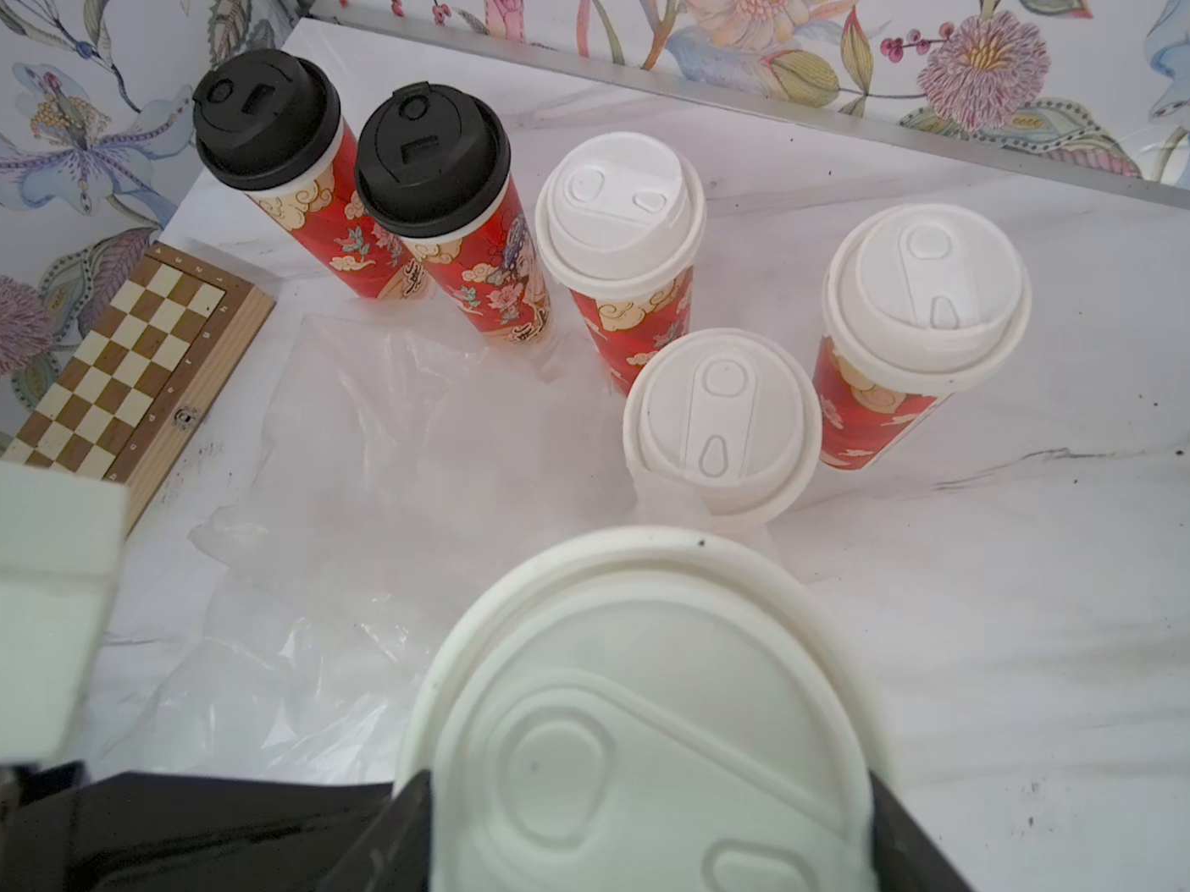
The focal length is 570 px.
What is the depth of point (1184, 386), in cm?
40.1
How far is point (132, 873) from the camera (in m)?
0.105
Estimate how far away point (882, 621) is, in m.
0.383
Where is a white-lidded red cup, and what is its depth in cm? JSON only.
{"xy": [927, 287], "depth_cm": 25.0}
